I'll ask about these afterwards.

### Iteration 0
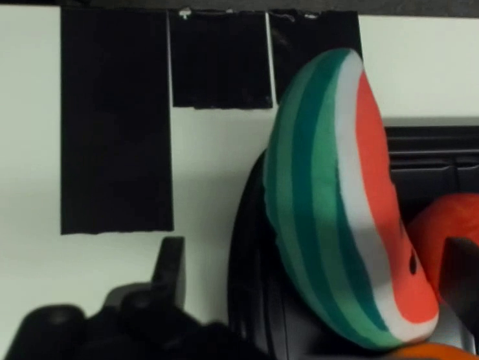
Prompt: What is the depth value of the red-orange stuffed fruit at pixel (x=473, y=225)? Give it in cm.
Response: 20.6

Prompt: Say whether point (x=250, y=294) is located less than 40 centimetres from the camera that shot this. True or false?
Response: true

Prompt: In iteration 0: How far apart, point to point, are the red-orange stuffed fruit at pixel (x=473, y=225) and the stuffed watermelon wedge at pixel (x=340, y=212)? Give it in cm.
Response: 8.2


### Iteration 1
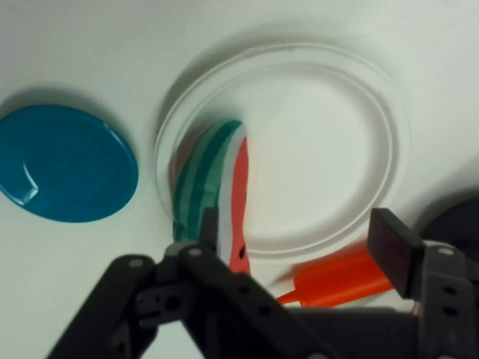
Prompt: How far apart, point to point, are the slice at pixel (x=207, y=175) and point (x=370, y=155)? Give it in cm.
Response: 12.9


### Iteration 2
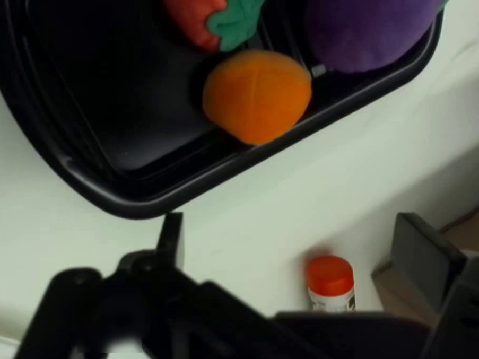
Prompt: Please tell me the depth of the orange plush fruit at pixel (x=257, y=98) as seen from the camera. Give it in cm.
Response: 20.4

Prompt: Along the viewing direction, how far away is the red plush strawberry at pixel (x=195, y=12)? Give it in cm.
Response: 18.3

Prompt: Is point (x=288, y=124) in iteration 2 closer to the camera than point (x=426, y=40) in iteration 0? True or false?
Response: true

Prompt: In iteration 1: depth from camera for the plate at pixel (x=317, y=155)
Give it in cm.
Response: 27.0

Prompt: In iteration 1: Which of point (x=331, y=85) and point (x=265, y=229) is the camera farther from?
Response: point (x=265, y=229)

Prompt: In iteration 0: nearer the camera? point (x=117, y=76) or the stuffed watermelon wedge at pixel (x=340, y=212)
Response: stuffed watermelon wedge at pixel (x=340, y=212)

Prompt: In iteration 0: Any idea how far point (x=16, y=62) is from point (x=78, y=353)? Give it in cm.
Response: 16.1

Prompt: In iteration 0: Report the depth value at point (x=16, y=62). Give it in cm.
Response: 21.4

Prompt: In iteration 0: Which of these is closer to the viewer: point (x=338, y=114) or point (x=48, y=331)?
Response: point (x=48, y=331)

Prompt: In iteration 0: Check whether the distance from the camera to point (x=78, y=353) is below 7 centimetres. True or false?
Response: false

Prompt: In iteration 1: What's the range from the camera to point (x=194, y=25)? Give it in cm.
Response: 21.5

